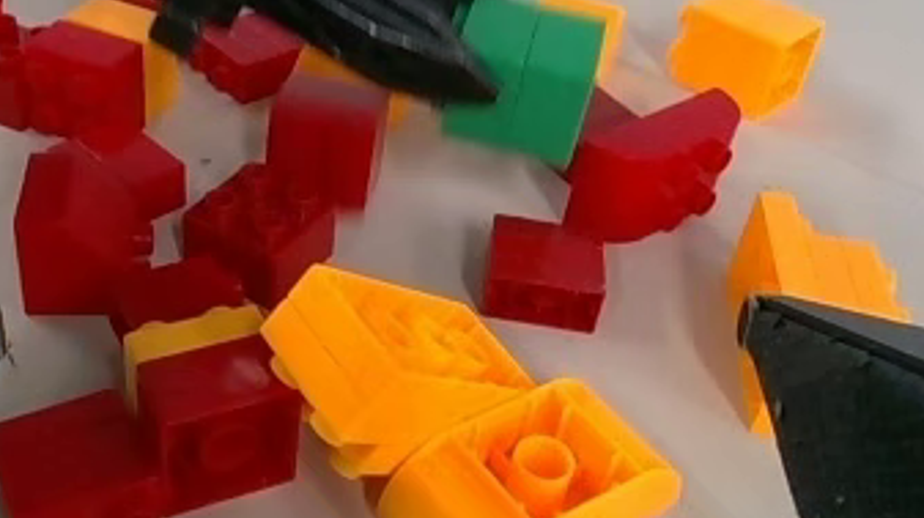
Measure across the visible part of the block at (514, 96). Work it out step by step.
True size ≈ 4.2 cm
Endpoints: (500, 148), (542, 3)
Apparent size = sqrt((542 - 500)^2 + (148 - 3)^2) = 151 px
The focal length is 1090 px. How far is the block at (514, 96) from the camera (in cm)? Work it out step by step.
Distance = focal length * true size / apparent size = 1090 * 4.2 / 151 = 30.3 cm
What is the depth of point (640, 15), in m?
0.443
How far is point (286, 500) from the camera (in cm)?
24.1
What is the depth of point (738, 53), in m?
0.374
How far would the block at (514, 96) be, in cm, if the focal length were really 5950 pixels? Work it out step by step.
Distance = focal length * true size / apparent size = 5950 * 4.2 / 151 = 165.5 cm
